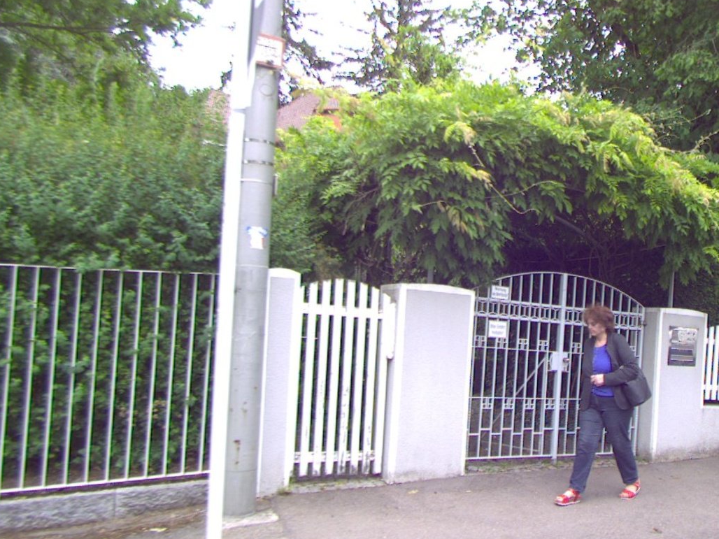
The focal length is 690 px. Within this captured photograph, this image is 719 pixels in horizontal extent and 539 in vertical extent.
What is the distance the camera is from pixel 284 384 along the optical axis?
17.3ft

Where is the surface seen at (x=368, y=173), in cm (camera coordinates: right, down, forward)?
(10, -81, 622)

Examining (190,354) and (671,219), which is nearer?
(190,354)

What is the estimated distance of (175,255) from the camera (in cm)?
514

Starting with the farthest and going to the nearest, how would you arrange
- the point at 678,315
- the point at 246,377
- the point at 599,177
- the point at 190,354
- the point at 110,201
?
the point at 678,315 > the point at 599,177 > the point at 190,354 > the point at 110,201 > the point at 246,377

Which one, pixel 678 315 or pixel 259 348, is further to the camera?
pixel 678 315

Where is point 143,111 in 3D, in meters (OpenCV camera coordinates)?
(-1.58, -1.13, 5.64)

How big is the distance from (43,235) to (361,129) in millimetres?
2302

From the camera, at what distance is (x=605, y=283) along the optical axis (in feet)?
25.8

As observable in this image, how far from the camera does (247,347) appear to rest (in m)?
4.82

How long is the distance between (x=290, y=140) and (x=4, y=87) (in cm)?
225

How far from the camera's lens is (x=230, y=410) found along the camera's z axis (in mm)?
4698

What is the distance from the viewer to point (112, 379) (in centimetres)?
536

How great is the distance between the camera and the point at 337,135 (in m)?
6.73

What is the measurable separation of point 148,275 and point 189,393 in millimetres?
962

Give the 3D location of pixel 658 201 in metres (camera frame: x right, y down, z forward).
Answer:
(2.76, -0.62, 6.06)

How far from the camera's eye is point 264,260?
5.54 meters

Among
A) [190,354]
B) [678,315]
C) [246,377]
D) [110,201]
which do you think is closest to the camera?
[246,377]

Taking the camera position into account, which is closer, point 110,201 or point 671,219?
point 110,201

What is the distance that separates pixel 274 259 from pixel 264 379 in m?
1.04

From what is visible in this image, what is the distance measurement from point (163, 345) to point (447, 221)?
2300 mm

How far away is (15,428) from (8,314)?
78cm

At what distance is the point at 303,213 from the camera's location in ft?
21.8
